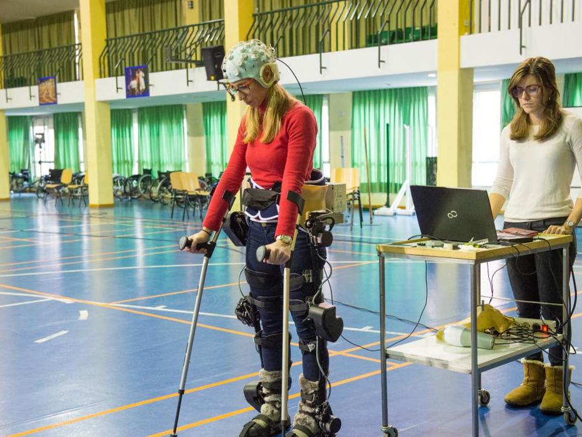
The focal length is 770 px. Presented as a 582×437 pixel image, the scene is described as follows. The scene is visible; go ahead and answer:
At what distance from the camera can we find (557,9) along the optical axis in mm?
10978

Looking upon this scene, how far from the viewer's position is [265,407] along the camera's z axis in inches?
126

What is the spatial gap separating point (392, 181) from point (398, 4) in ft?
11.8

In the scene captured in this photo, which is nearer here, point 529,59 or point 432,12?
point 529,59

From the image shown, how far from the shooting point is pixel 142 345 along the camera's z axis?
4.84m

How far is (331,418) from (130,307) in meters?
3.37

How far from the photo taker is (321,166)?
689 inches

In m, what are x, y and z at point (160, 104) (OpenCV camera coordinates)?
(-3.42, -2.97, 20.11)

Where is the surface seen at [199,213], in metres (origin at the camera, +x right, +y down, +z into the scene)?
(-1.83, -0.11, 15.44)

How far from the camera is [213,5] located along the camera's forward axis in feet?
63.2

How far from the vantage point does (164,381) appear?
13.2ft

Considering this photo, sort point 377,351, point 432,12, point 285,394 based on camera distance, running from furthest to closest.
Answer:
point 432,12
point 377,351
point 285,394

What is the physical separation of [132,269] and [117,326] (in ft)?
9.31

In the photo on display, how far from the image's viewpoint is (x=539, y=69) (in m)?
3.27

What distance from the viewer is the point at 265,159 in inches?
118

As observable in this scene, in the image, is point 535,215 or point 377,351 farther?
point 377,351

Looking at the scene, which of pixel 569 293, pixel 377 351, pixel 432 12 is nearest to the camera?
pixel 569 293

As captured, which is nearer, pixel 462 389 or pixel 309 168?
pixel 309 168

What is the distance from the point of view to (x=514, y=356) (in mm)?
3054

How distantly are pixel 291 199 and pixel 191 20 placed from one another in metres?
16.5

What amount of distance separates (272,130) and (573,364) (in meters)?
2.35

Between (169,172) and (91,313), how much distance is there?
41.2ft

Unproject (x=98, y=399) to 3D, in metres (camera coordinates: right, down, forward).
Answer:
(-0.94, 0.88, 3.75)
